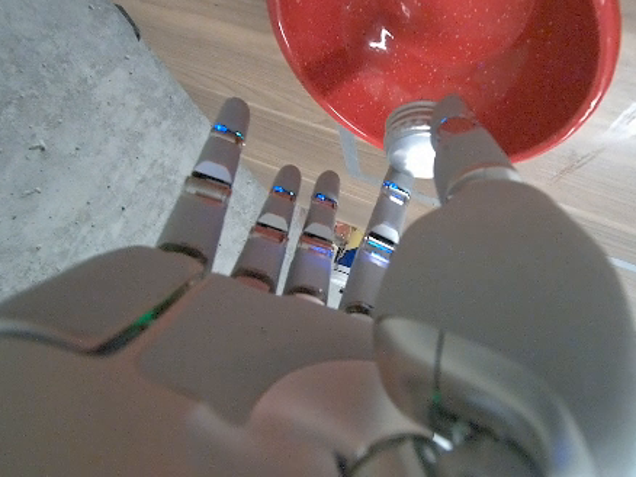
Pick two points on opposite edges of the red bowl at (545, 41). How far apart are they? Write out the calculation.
True size ≈ 15.6 cm
Opposite edges: (285, 57), (616, 57)
Size in the image = 616 − 285 = 331 px
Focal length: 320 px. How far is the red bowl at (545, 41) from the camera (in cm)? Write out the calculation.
Distance = focal length × true size ÷ size in the image = 320 × 15.6 ÷ 331 = 15.1 cm
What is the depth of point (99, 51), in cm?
30.4
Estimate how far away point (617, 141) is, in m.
0.221
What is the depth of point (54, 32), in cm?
26.7
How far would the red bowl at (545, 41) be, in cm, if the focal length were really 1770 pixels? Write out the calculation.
Distance = focal length × true size ÷ size in the image = 1770 × 15.6 ÷ 331 = 83.4 cm
